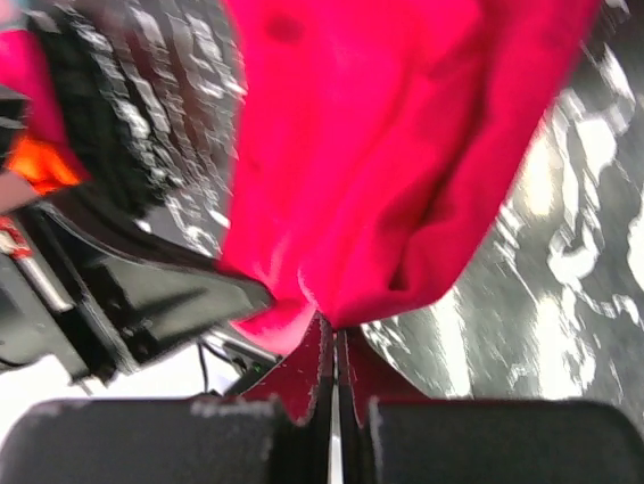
Taking the surface at 536,390 as the reference, how far behind it is the surface at 107,100 in depth? Report lengths in cm. Just the number. -> 19.9
Pick the nearer of the surface at 467,124 and the surface at 333,155. -> surface at 467,124
If I drew a straight line from the surface at 589,202 to the surface at 536,390, how long would it be? Report lengths in cm. Just the number. -> 16.1
How much distance separates the camera from the surface at 443,308? Report lengths in cm. Just the number. -> 33.2
Straight-line distance, the surface at 467,124 to the surface at 443,308? Report lengths in cm. Just the number. -> 17.9
Judging from the image, how far is the surface at 267,23 from the surface at 107,100? Report lengths in cm. Just the number. -> 34.3
